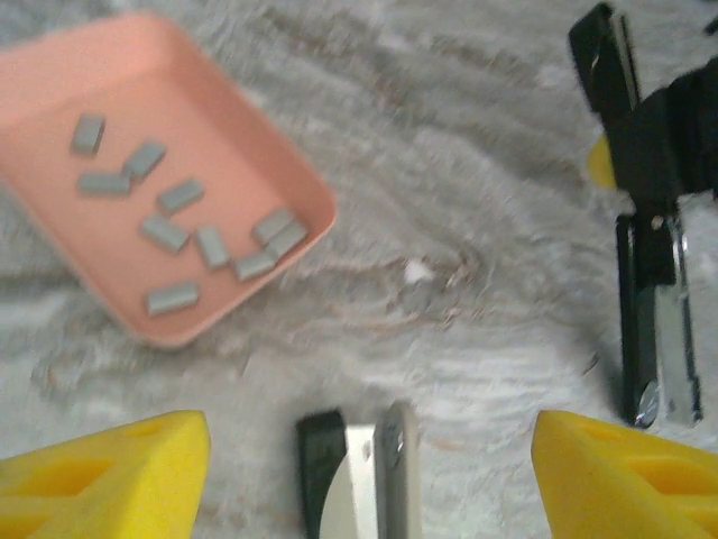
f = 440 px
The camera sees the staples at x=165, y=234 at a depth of twenty-six centimetres.
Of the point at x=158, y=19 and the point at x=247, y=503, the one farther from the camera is the point at x=158, y=19.
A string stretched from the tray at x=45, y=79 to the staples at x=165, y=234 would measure eleven centimetres.
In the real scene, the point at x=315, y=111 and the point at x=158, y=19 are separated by twelve centimetres, point to point.
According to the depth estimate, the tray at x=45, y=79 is twenty-five centimetres from the camera.
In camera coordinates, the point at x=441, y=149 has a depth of thirty-six centimetres.
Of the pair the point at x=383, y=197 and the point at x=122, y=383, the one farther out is the point at x=383, y=197.
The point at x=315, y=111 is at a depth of thirty-three centimetres.
